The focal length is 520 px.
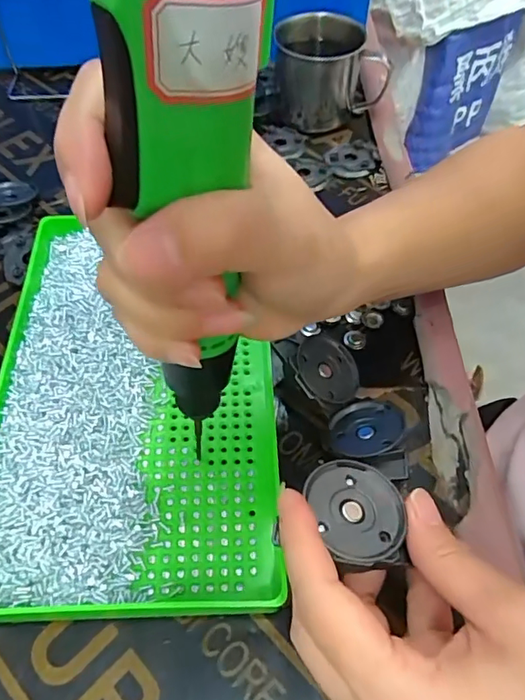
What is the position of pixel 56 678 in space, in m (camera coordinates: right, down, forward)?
(-0.094, 0.150, 0.227)

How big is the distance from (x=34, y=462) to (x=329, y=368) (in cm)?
16.6

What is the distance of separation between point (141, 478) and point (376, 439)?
125 millimetres

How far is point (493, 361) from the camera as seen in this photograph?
1.141m

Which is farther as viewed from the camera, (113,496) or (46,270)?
(46,270)

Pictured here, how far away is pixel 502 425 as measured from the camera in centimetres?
41.4

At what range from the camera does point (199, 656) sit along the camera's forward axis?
235mm

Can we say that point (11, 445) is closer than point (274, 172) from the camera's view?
No

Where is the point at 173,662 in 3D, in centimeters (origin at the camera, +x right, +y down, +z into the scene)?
(-4.1, 14.5, 23.4)

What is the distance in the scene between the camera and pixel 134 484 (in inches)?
10.38

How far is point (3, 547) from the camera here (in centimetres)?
23.1

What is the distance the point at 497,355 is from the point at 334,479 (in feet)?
3.400

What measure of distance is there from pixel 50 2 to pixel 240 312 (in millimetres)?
451

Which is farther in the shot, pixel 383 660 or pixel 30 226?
pixel 30 226

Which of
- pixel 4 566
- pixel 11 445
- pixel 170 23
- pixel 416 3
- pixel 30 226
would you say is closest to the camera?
pixel 170 23

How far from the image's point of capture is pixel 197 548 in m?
0.250

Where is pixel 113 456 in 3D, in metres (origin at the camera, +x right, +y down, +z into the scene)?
(-0.078, 0.056, 0.265)

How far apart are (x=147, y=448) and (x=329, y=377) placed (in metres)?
0.111

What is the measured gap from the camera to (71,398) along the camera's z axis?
26.9 cm

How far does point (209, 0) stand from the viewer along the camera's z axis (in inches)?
4.56

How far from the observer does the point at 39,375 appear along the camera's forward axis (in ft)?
0.900

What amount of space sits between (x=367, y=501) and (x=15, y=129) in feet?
1.476

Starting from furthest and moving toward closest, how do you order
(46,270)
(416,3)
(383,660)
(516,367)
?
(516,367) → (416,3) → (46,270) → (383,660)
